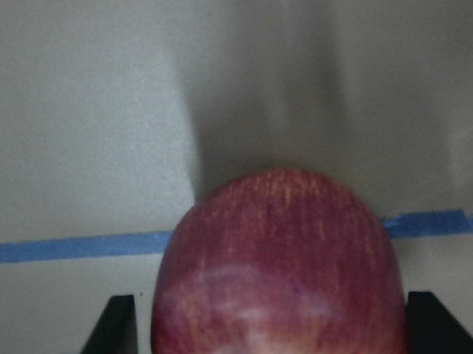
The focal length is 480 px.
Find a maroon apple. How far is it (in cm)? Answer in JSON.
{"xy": [279, 283], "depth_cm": 11.9}
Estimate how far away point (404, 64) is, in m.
0.14
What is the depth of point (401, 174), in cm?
15.7
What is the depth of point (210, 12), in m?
0.15
